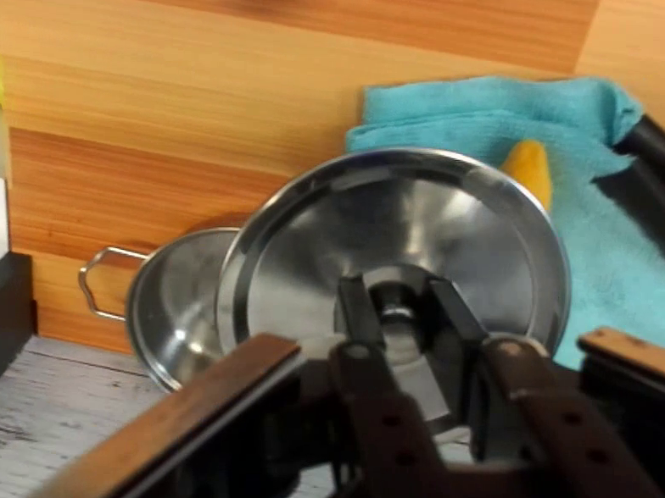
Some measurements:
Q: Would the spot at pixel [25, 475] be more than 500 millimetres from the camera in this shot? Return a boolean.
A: False
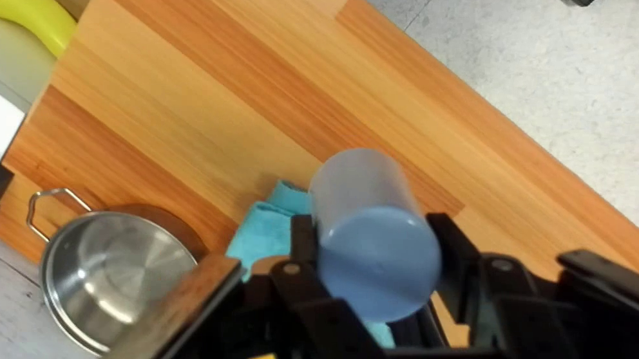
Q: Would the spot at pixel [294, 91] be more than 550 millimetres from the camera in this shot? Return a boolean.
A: False
